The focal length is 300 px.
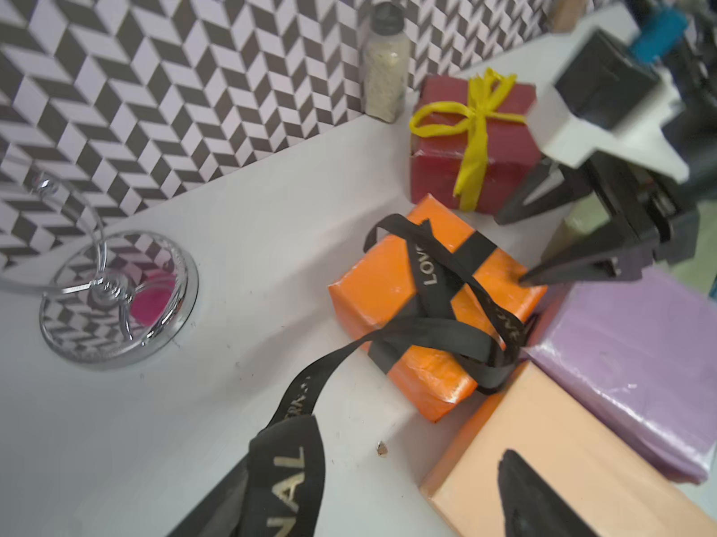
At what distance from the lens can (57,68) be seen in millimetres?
284

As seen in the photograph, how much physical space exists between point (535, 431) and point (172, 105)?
1.532ft

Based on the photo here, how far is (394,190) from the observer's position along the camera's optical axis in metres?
0.41

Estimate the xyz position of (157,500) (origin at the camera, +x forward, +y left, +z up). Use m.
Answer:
(0.253, 0.175, -0.189)

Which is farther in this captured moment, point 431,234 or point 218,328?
point 218,328

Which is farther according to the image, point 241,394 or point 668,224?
point 241,394

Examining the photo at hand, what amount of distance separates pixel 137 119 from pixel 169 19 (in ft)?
0.34

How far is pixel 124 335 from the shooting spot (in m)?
0.31

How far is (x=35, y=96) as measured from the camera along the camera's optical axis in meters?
0.29

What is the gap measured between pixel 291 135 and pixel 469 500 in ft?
1.49

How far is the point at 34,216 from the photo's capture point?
1.151 feet

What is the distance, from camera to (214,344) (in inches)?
12.34

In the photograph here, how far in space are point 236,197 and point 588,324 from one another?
1.320 feet

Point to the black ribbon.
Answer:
(297,394)

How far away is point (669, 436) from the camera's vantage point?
0.681 feet

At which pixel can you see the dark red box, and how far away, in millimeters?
(442, 158), 331 millimeters

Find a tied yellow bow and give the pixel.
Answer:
[473,116]

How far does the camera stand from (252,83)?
1.248 feet

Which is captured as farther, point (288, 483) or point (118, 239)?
point (118, 239)

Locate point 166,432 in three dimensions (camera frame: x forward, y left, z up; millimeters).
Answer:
(276, 180, -145)
